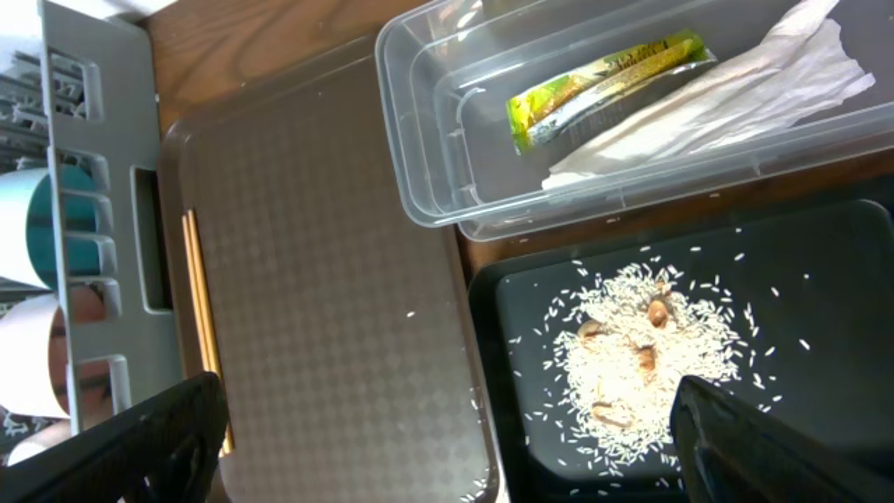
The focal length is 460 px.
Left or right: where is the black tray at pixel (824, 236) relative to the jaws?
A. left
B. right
B.
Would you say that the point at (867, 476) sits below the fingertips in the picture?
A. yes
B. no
A.
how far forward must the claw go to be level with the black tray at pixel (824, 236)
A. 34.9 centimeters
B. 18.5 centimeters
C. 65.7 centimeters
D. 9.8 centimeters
B.
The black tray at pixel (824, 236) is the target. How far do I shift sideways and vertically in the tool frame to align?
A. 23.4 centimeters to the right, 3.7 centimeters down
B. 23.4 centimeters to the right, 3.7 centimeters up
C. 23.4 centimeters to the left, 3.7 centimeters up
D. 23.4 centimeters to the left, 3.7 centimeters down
A.
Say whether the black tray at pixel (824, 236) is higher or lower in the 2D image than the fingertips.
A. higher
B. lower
A.
